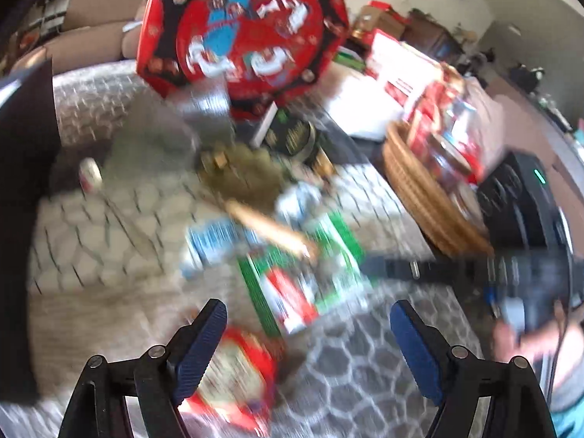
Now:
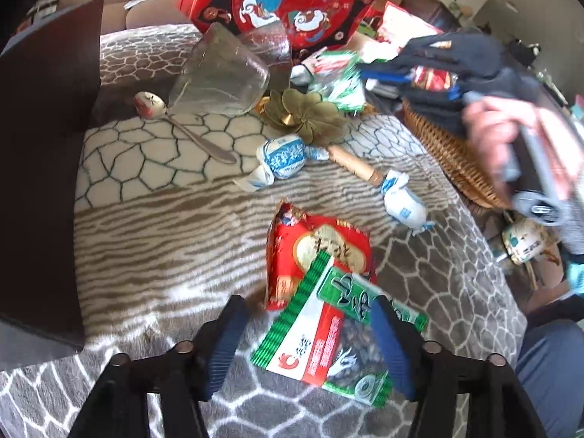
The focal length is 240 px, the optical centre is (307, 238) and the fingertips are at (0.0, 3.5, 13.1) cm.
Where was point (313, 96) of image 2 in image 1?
[260, 160]
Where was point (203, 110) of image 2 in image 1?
[138, 185]
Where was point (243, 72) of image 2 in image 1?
[173, 142]
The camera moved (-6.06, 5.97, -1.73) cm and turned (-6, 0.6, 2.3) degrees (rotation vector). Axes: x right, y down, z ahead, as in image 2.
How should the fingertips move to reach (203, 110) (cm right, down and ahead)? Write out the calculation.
Same point in image 1: (138, 185)
Lens distortion: too large to triangulate
Depth by eye ≈ 17.2 cm
Right of the camera ≈ -8.9 cm
Down from the camera ≈ -11.0 cm
From the fingertips = (right, down, depth) - fingertips = (-8.9, -11.0, 17.2) - (0.0, 3.5, 13.1) = (-8.9, -14.5, 4.1) cm
Between the fingers? no
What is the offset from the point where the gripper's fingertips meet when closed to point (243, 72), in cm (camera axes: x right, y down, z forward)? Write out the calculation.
Same point in image 1: (173, 142)
Lens distortion: too large to triangulate
Depth by eye ≈ 15.9 cm
Right of the camera ≈ -5.3 cm
Down from the camera ≈ -13.8 cm
From the fingertips = (right, down, depth) - fingertips = (-5.3, -13.8, 15.9) - (0.0, 3.5, 13.1) = (-5.3, -17.3, 2.8) cm
Between the fingers? no
